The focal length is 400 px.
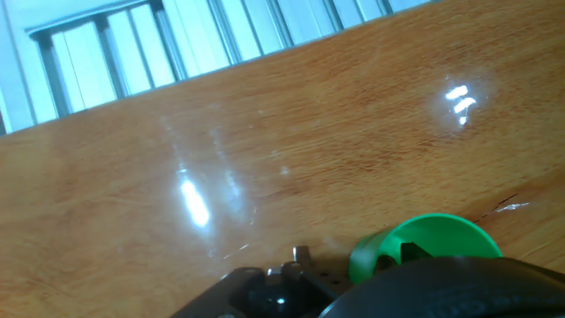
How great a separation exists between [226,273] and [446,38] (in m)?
0.26

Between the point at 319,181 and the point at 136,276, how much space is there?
14.9cm

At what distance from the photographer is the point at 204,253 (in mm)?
292

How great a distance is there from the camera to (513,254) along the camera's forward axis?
1.015 ft

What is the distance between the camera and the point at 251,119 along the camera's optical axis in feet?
1.02

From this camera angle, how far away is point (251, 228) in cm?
29.8

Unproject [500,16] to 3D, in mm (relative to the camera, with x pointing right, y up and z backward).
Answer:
(183, 124, -345)

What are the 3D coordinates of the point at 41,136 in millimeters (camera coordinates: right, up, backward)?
(-183, 18, -297)

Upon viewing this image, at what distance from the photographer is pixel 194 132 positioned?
307mm

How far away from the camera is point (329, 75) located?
32.4cm

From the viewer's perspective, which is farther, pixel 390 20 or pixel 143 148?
pixel 390 20

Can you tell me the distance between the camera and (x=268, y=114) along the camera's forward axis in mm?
314

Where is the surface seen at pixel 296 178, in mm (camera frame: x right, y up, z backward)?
(6, -14, -307)

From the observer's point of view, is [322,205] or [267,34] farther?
[267,34]

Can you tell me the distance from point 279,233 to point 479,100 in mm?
197

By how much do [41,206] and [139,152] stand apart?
0.254 feet

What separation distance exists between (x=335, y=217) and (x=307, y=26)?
159 millimetres

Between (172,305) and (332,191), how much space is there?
14.2cm

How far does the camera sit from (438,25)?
339 millimetres

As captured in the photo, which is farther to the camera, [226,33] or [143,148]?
[226,33]

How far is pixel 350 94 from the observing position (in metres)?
0.32
